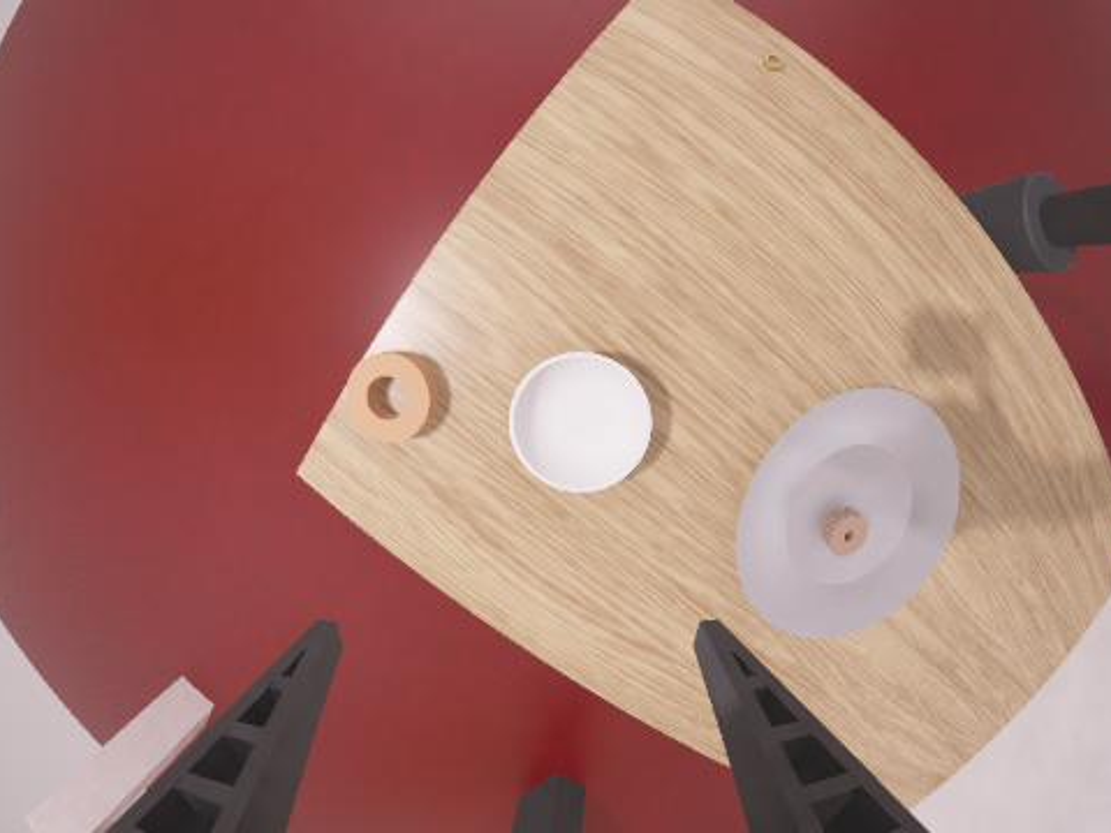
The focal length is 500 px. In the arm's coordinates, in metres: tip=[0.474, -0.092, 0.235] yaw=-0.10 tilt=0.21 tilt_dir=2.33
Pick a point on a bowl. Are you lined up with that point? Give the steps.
Bowl: at (579, 422)
Going straight down, the gripper lands at: (577, 404)
Error right in the image ≈ 0.001 m
Error up in the image ≈ -0.013 m
Image right, in the arm's axes = (cos(yaw), sin(yaw)) = (cos(-0.10), sin(-0.10)) = (0.995, -0.100)
Image up, in the arm's axes = (-sin(yaw), cos(yaw)) = (0.100, 0.995)
Move = error right × image right + error up × image up = 0.001 × (0.995, -0.100) + (-0.013) × (0.100, 0.995) = (0.000, -0.013) m
Target = tip + move = (0.474, -0.092) + (0.000, -0.013) = (0.474, -0.105) m
Length of the move = √(0.000² + (-0.013)²) = 0.013 m
Lined up (within 0.02 m)? 0.013 < 0.02, so yes
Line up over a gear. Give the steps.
Gear: at (843, 531)
Going straight down, the gripper lands at: (577, 404)
Error right in the image ≈ 0.206 m
Error up in the image ≈ -0.087 m
Image right, in the arm's axes = (cos(yaw), sin(yaw)) = (cos(-0.10), sin(-0.10)) = (0.995, -0.100)
Image up, in the arm's axes = (-sin(yaw), cos(yaw)) = (0.100, 0.995)
Move = error right × image right + error up × image up = 0.206 × (0.995, -0.100) + (-0.087) × (0.100, 0.995) = (0.196, -0.107) m
Target = tip + move = (0.474, -0.092) + (0.196, -0.107) = (0.670, -0.199) m
Length of the move = √(0.196² + (-0.107)²) = 0.223 m
Lined up to begin with (within 0.02 m)? 0.223 ≥ 0.02, so no
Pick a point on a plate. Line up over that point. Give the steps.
Plate: at (862, 473)
Going straight down, the gripper lands at: (577, 404)
Error right in the image ≈ 0.223 m
Error up in the image ≈ -0.047 m
Image right, in the arm's axes = (cos(yaw), sin(yaw)) = (cos(-0.10), sin(-0.10)) = (0.995, -0.100)
Image up, in the arm's axes = (-sin(yaw), cos(yaw)) = (0.100, 0.995)
Move = error right × image right + error up × image up = 0.223 × (0.995, -0.100) + (-0.047) × (0.100, 0.995) = (0.217, -0.069) m
Target = tip + move = (0.474, -0.092) + (0.217, -0.069) = (0.691, -0.161) m
Length of the move = √(0.217² + (-0.069)²) = 0.228 m
Lined up to begin with (within 0.02 m)? 0.228 ≥ 0.02, so no
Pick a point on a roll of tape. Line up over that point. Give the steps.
Roll of tape: at (371, 406)
Going straight down, the gripper lands at: (577, 404)
Error right in the image ≈ -0.148 m
Error up in the image ≈ -0.003 m
Image right, in the arm's axes = (cos(yaw), sin(yaw)) = (cos(-0.10), sin(-0.10)) = (0.995, -0.100)
Image up, in the arm's axes = (-sin(yaw), cos(yaw)) = (0.100, 0.995)
Move = error right × image right + error up × image up = -0.148 × (0.995, -0.100) + (-0.003) × (0.100, 0.995) = (-0.148, 0.012) m
Target = tip + move = (0.474, -0.092) + (-0.148, 0.012) = (0.326, -0.080) m
Length of the move = √((-0.148)² + 0.012²) = 0.148 m
Lined up to begin with (within 0.02 m)? 0.148 ≥ 0.02, so no
